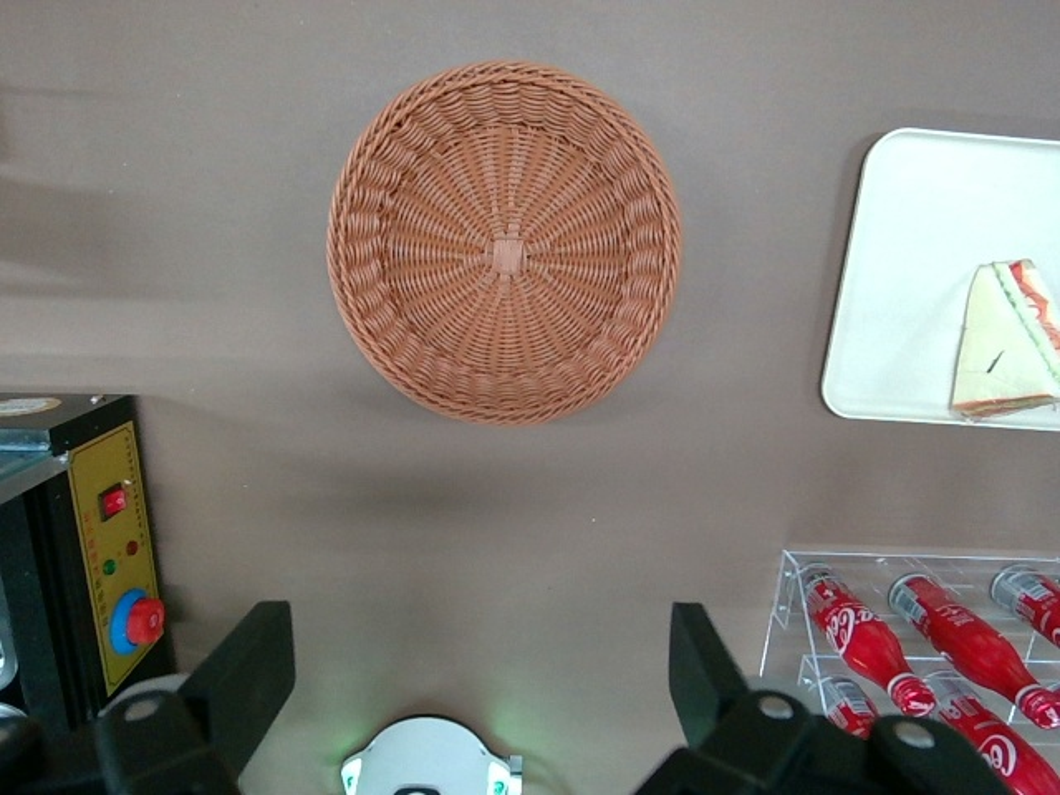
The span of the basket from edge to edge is 29.0 cm.
